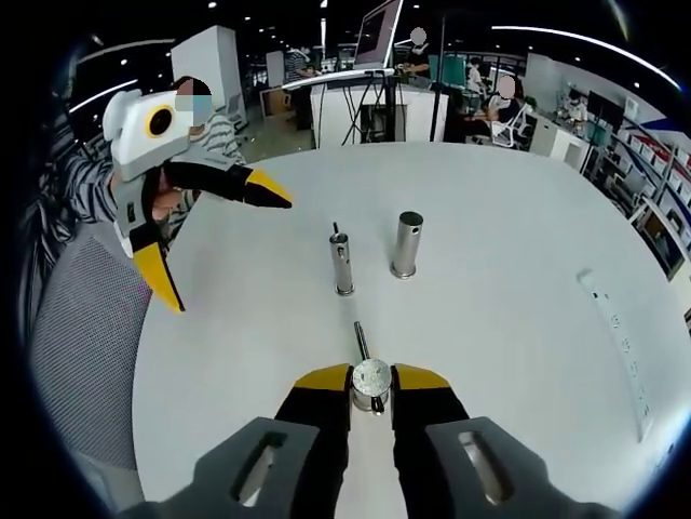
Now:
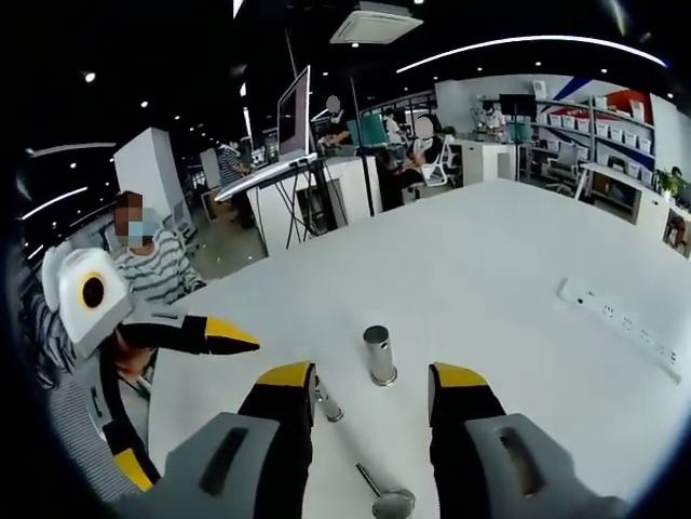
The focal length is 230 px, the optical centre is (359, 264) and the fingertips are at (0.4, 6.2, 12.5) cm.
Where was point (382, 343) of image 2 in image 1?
[414, 227]
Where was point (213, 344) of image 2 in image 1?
[249, 192]
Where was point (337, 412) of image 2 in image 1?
[348, 287]
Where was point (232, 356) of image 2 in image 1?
[263, 209]
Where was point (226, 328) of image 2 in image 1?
[267, 179]
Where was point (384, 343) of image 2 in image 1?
[416, 228]
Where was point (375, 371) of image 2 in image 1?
[396, 262]
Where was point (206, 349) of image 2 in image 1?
[241, 197]
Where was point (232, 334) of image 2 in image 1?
[270, 186]
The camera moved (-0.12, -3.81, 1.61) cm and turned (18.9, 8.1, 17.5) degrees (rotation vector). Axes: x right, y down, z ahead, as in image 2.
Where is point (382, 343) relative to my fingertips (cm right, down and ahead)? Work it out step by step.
Same point in image 1: (414, 227)
Lens distortion: too large to triangulate
Depth by eye ≈ 16.2 cm
Right of the camera ≈ 1.7 cm
Down from the camera ≈ 5.8 cm
From the fingertips = (right, down, depth) − fingertips = (1.7, 5.8, 16.2) − (0.4, 6.2, 12.5) = (1.3, -0.4, 3.7) cm
Between the fingers? no
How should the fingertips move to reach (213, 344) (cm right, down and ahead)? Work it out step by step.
Same point in image 1: (249, 192)
Lens distortion: too large to triangulate
Depth by eye ≈ 14.5 cm
Right of the camera ≈ -11.4 cm
Down from the camera ≈ 6.2 cm
From the fingertips = (right, down, depth) − fingertips = (-11.4, 6.2, 14.5) − (0.4, 6.2, 12.5) = (-11.8, 0.0, 2.0) cm
Between the fingers? no
